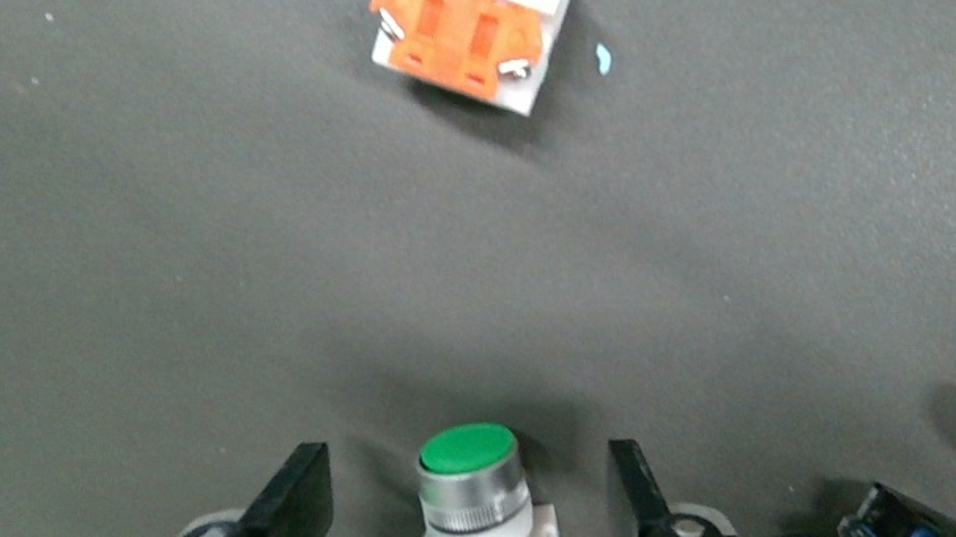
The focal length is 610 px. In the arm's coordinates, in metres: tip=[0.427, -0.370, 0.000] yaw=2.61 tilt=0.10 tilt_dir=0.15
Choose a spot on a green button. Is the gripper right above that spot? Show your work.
Green button: pixel (478, 523)
Spot straight below the gripper: (470, 492)
Offset right in the image ~ 0.004 m
Offset up in the image ~ 0.000 m
Image right, in the arm's axes = (cos(yaw), sin(yaw)) = (cos(2.61), sin(2.61)) = (-0.862, 0.507)
Image up, in the arm's axes = (-sin(yaw), cos(yaw)) = (-0.507, -0.862)
Move = offset right * image right + offset up * image up = 0.004 * (-0.862, 0.507) + 0.000 * (-0.507, -0.862) = (-0.003, 0.002) m
Goal = tip + move = (0.427, -0.370) + (-0.003, 0.002) = (0.424, -0.368) m
Length of the move = sqrt((-0.003)**2 + 0.002**2) = 0.004 m
Lined up (within 0.02 m)? 0.004 < 0.02, so yes
